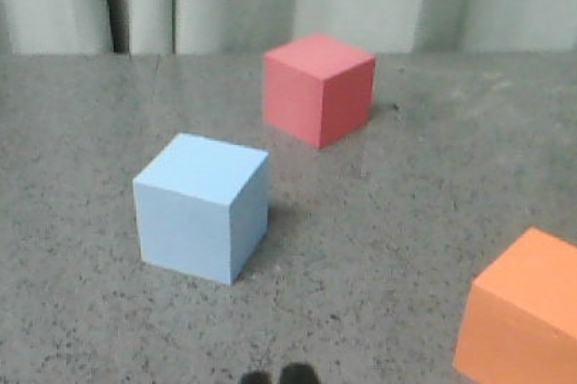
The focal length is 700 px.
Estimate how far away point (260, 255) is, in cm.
43.7
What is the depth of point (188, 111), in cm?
57.5
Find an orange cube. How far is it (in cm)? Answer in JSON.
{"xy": [550, 307], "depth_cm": 31.8}
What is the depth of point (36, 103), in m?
0.58
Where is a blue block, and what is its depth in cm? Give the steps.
Location: (202, 189)
Opposite edges: (184, 272), (214, 141)
Span in the image = √((214 − 184)² + (272 − 141)²) = 134 px
Actual span ≈ 8.1 cm
Depth = focal length × actual span / span in the image = 700 × 8.1 / 134 = 42.3 cm
